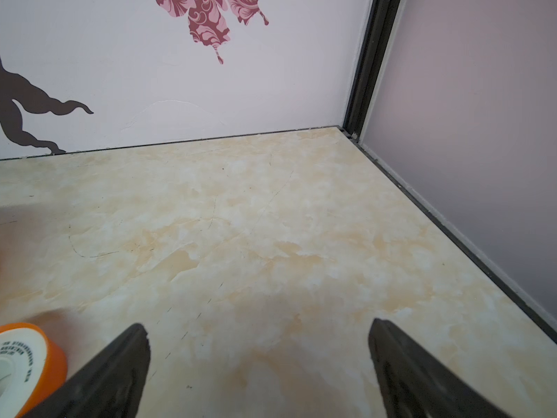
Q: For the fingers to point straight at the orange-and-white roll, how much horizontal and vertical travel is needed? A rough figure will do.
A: left by 17 cm, down by 8 cm
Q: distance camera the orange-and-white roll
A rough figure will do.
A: approx. 16 cm
